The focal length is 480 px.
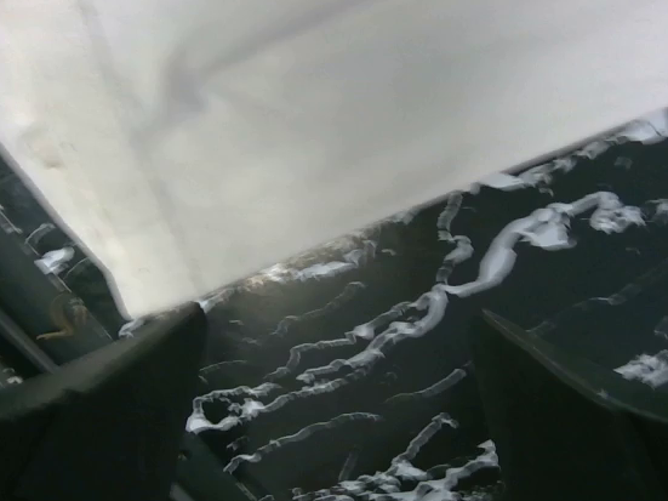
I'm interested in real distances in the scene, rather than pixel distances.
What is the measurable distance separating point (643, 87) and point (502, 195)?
0.225ft

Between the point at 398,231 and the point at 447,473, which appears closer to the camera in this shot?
the point at 398,231

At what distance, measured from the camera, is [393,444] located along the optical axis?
0.268 metres

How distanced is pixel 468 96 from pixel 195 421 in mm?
197

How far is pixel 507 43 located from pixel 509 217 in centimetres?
7.4

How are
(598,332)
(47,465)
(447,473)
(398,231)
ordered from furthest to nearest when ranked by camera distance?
(447,473) > (598,332) > (398,231) > (47,465)

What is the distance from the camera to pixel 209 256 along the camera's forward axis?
184 millimetres

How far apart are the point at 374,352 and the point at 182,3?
0.552 feet

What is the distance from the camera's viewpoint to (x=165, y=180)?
0.171 m

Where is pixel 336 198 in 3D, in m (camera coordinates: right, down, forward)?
(0.001, -0.020, 0.187)

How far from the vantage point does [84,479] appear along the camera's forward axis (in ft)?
0.263

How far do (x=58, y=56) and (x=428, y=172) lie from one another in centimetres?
13.4

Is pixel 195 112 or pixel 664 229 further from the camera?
pixel 664 229

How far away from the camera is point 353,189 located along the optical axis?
0.187 m

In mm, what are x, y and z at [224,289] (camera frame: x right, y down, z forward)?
(-44, 16, 192)

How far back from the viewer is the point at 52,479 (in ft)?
0.235

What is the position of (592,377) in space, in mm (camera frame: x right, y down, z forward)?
(50, 24, 89)

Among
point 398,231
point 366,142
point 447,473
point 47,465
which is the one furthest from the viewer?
point 447,473

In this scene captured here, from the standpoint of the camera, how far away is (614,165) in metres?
0.210

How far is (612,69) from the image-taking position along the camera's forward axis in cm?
18.5

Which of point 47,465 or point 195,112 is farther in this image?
point 195,112

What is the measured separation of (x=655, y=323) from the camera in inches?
10.15
